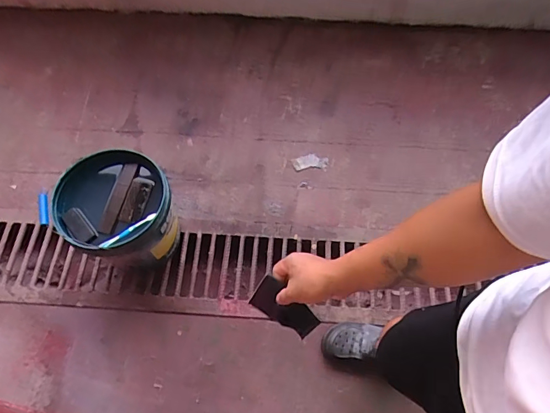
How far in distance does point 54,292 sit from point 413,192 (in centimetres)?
131.9

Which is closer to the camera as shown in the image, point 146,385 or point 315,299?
point 315,299

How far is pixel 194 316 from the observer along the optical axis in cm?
130.2

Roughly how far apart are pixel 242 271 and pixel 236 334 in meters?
0.257

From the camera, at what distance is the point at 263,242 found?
1.430 metres

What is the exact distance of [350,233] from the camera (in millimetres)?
1418

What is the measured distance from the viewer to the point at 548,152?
29.5 cm

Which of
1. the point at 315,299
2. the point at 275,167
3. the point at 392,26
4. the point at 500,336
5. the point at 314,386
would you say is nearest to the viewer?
the point at 500,336

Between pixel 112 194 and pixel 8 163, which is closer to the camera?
pixel 112 194

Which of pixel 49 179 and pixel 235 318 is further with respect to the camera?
pixel 49 179

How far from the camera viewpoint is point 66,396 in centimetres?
122.1

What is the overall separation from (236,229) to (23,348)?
783 millimetres

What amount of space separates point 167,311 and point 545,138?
1215 mm

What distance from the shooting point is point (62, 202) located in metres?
1.187

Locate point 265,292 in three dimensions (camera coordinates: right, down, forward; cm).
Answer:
(-1.6, 14.1, 65.7)

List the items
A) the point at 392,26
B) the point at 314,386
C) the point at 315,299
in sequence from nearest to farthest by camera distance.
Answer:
the point at 315,299 → the point at 314,386 → the point at 392,26

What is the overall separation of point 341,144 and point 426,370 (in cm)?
112.3

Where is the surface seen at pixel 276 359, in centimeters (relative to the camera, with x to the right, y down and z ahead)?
(0.6, 46.9, 122.5)

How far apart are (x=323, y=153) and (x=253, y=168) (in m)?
0.294

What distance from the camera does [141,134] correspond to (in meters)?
1.704

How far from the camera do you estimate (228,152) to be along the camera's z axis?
1649mm

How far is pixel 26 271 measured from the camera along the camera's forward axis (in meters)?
1.510

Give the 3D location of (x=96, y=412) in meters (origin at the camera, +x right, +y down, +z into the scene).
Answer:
(-0.537, 0.622, 1.202)
